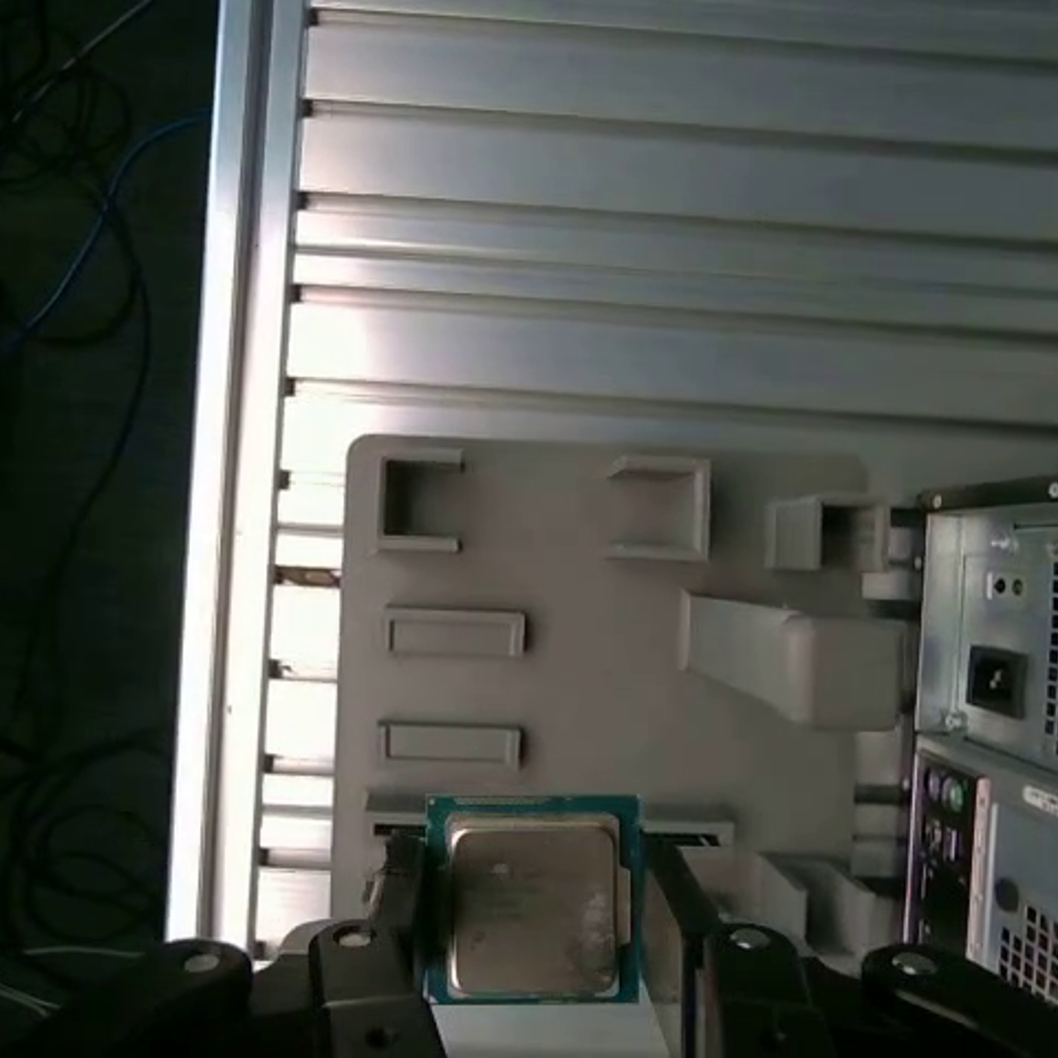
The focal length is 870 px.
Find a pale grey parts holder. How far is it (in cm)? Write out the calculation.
Position in the image: (827, 530)
Endpoints: (768, 531), (890, 534)
Size in pixels = sqrt((890 - 768)^2 + (534 - 531)^2) = 122 px
Real size ≈ 4.6 cm
Depth = focal length * real size / size in pixels = 870 * 4.6 / 122 = 32.8 cm
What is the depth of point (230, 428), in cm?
36.7
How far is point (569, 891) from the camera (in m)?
0.148
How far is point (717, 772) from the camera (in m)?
0.363
